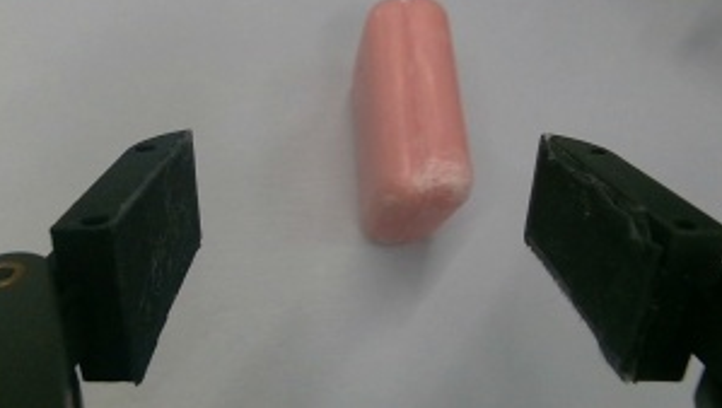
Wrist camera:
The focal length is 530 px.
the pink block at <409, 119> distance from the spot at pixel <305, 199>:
2.4 inches
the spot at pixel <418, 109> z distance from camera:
6.4 inches
